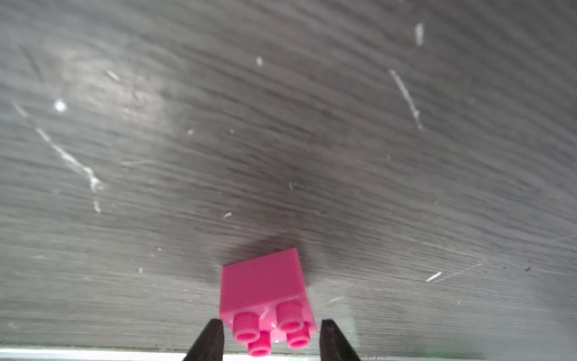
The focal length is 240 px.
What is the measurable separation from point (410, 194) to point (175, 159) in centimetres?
7.7

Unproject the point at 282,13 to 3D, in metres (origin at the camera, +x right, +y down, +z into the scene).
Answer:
(-0.001, -0.031, 0.050)

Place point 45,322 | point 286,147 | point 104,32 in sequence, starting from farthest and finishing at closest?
1. point 45,322
2. point 286,147
3. point 104,32

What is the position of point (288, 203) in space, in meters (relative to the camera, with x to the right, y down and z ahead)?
(0.000, 0.008, 0.080)

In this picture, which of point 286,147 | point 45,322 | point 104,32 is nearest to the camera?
point 104,32

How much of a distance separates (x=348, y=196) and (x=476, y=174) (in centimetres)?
4.4

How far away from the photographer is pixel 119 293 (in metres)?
0.095

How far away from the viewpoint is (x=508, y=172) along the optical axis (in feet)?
0.281

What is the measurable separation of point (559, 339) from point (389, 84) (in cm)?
31.1

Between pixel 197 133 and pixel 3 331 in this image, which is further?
pixel 3 331

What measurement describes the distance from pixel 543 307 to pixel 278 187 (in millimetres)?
215

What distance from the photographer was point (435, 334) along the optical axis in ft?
0.563

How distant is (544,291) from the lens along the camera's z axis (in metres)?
0.149

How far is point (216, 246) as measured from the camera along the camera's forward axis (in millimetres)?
87

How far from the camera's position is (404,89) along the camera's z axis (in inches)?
2.49

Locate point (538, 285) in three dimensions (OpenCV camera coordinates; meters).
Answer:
(0.148, 0.059, 0.144)

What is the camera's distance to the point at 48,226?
0.071 meters

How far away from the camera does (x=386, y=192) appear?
8.3cm

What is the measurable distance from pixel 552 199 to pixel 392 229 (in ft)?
0.209

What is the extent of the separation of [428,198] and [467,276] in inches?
2.79

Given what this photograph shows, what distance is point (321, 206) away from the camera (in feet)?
0.272

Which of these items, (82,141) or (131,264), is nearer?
(82,141)

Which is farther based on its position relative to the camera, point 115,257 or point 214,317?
point 214,317
